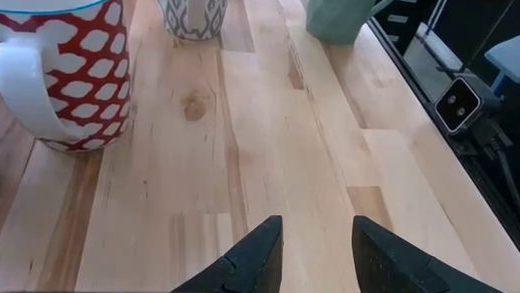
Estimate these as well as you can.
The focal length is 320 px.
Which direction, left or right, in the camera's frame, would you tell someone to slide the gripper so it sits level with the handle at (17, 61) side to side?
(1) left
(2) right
(1)
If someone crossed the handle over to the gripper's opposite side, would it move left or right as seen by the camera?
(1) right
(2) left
(1)
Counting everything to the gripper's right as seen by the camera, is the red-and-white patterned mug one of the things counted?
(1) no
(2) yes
(1)
